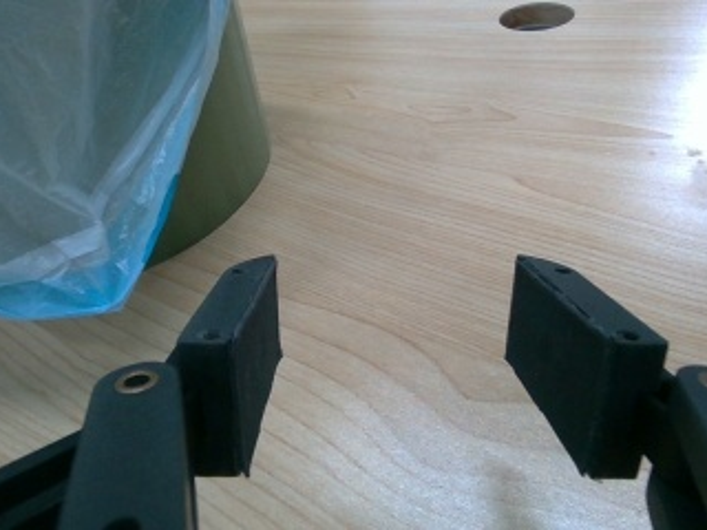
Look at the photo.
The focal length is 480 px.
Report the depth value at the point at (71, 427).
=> ~16.8 cm
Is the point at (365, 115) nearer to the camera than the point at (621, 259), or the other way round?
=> the point at (621, 259)
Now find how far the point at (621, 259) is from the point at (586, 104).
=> ~11.1 cm
